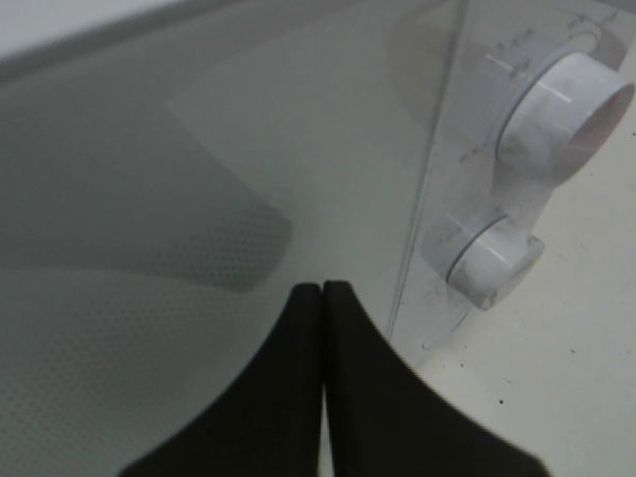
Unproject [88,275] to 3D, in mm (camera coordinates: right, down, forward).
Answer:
(-41, 7, 94)

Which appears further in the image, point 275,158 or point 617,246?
point 617,246

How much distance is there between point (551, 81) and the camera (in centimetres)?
15.4

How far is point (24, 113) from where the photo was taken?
0.234 feet

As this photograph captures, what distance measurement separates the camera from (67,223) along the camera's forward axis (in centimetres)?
8.5

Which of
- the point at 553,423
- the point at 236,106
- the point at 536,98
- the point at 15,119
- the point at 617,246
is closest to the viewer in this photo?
the point at 15,119

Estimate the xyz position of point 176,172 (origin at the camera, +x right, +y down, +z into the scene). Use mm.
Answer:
(-26, -12, 93)

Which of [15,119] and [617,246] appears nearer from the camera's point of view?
[15,119]

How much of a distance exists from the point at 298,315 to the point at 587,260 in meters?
0.307

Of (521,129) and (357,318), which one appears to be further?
(521,129)

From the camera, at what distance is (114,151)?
0.272 ft

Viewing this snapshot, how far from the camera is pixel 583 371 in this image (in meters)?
0.302

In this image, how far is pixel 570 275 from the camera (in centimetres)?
34.0

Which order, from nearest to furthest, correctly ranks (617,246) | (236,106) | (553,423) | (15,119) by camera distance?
1. (15,119)
2. (236,106)
3. (553,423)
4. (617,246)

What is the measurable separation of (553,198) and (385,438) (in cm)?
36.3

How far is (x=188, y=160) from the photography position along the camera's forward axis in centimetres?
9.4

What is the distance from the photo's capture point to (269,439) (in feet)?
0.210

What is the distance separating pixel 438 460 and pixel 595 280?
1.067 feet

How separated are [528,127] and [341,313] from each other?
0.094 metres

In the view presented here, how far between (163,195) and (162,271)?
19 mm

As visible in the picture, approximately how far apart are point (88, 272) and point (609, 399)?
294 millimetres

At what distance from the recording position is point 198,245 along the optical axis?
0.108 metres

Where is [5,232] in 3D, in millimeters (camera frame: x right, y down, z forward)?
(-47, -1, 79)
